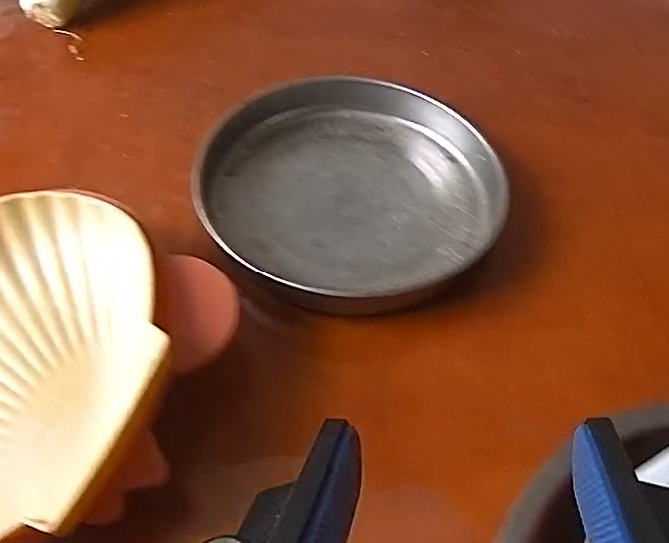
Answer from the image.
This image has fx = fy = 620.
Question: Give the 3D distance separating the spot at pixel column 77, row 83 and the spot at pixel column 60, row 340. Use cm.
Answer: 19

Question: Is the spot at pixel column 178, row 203 or the spot at pixel column 60, row 340 the nearer one?
Answer: spot at pixel column 60, row 340

Question: How far from the camera would you say the spot at pixel column 37, row 46 is, in cm?
Answer: 36

Question: Let me know the depth of the spot at pixel column 77, row 83. Use cm.
Answer: 34

Question: How far away does the spot at pixel column 2, row 469 sit from the point where this was shot, in cm?
Answer: 18

